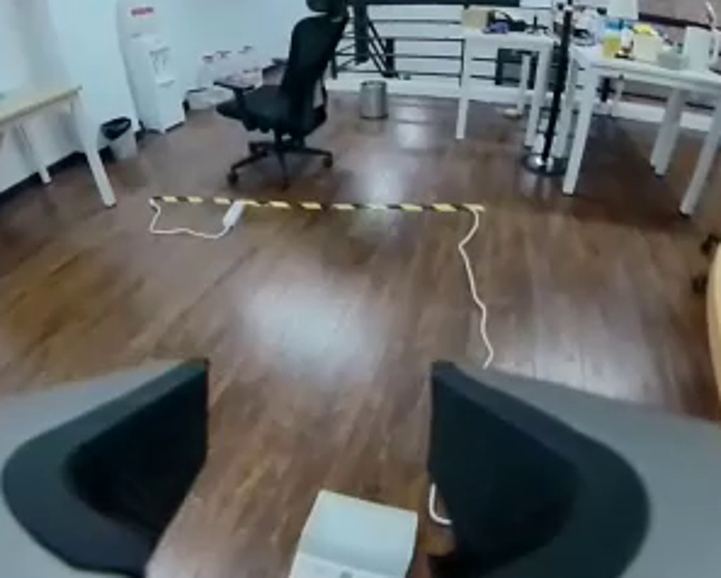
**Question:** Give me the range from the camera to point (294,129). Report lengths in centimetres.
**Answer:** 174.2 centimetres

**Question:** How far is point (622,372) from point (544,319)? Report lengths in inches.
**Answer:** 12.5 inches

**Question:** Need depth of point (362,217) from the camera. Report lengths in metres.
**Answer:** 1.732 metres

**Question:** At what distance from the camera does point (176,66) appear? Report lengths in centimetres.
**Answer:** 272.7 centimetres

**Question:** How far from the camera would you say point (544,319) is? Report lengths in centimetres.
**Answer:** 129.1 centimetres

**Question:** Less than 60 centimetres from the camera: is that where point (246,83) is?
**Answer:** Nope

